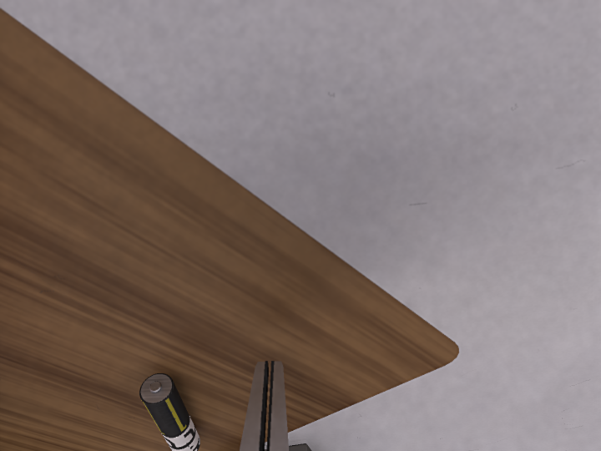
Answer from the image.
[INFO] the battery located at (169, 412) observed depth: 150mm.
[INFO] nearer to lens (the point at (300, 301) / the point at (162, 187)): The point at (162, 187).
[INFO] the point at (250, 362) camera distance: 149mm.
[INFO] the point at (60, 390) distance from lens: 158mm.
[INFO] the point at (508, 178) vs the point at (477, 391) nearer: The point at (508, 178).
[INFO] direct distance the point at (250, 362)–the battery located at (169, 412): 30mm.
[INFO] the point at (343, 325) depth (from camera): 136mm.
